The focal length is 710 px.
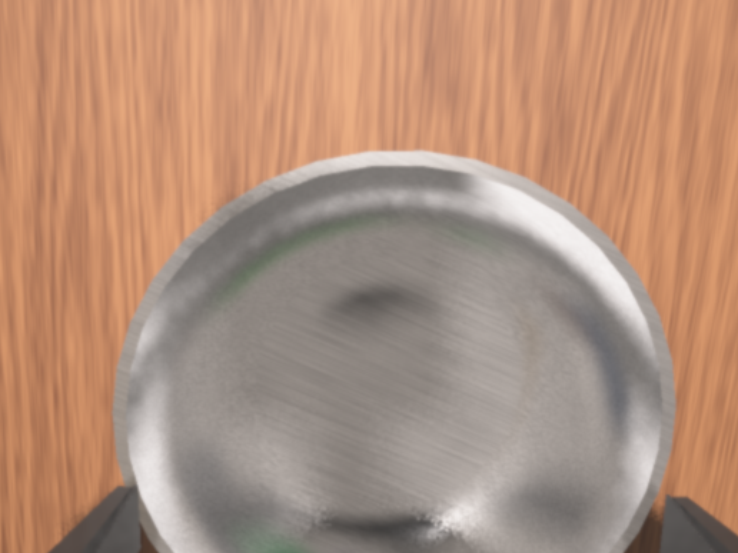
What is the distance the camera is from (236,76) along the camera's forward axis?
168mm

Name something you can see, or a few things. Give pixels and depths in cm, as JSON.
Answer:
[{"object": "bowl", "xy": [395, 387], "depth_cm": 18.7}]

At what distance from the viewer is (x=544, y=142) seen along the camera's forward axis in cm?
17.5

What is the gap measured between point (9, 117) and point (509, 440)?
0.493 ft

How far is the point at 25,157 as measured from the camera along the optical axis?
0.561ft

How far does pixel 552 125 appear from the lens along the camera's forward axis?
0.17m

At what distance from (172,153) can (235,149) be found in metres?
0.01

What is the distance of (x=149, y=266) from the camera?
18.0 centimetres

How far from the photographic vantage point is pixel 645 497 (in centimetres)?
17.1

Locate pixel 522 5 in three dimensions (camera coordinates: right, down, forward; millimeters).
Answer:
(36, -64, 166)

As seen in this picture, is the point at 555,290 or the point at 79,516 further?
the point at 79,516

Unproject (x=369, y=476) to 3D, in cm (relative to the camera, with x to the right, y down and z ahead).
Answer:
(0.0, 5.4, 19.3)

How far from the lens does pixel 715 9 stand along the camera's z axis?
0.17 metres

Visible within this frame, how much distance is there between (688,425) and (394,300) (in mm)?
89

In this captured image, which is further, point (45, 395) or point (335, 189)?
point (45, 395)

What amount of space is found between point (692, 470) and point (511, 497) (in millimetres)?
53

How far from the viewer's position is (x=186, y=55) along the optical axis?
166mm
